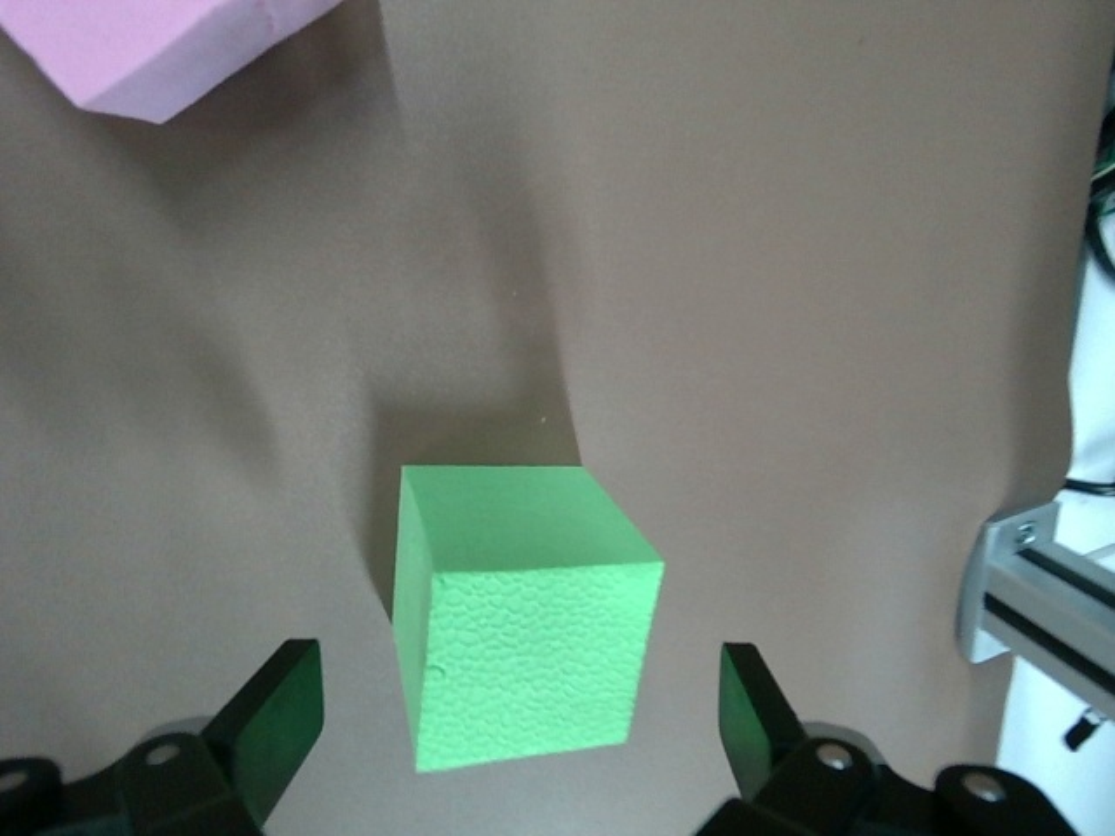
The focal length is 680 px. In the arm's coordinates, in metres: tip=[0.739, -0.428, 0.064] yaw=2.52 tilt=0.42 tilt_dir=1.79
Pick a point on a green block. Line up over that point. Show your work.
Green block: pixel (528, 582)
Where the gripper would land: (515, 668)
Offset right in the image ≈ 0.005 m
Offset up in the image ≈ 0.024 m
Image right, in the arm's axes = (cos(yaw), sin(yaw)) = (cos(2.52), sin(2.52)) = (-0.813, 0.582)
Image up, in the arm's axes = (-sin(yaw), cos(yaw)) = (-0.582, -0.813)
Move = offset right × image right + offset up × image up = 0.005 × (-0.813, 0.582) + 0.024 × (-0.582, -0.813) = (-0.018, -0.017) m
Target = tip + move = (0.739, -0.428) + (-0.018, -0.017) = (0.721, -0.445) m
Length of the move = √((-0.018)² + (-0.017)²) = 0.025 m
Already lined up (within 0.02 m)? 0.025 ≥ 0.02, so no
